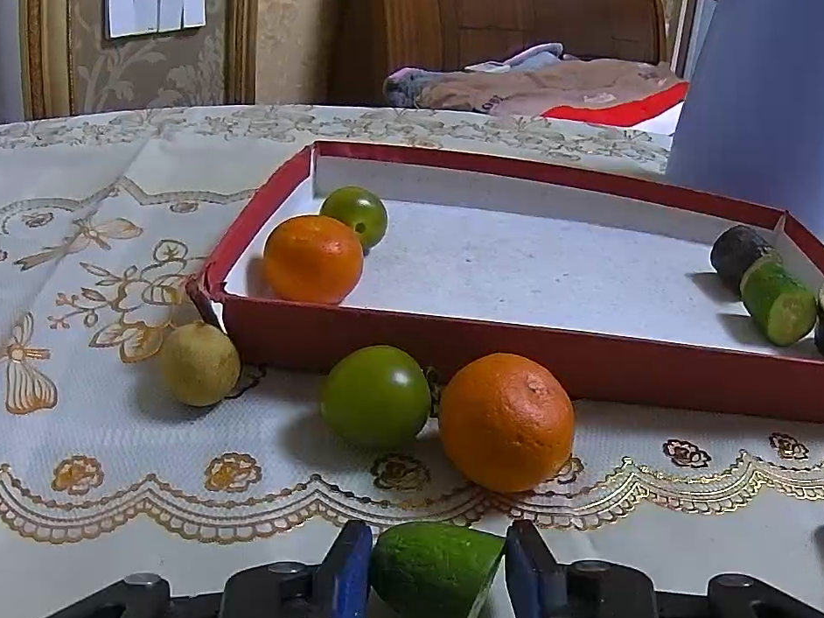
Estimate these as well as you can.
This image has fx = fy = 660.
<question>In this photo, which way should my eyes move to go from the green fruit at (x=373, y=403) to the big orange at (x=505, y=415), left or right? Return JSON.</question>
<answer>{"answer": "right"}</answer>
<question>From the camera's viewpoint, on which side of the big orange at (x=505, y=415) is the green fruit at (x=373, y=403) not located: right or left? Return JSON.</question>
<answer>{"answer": "right"}</answer>
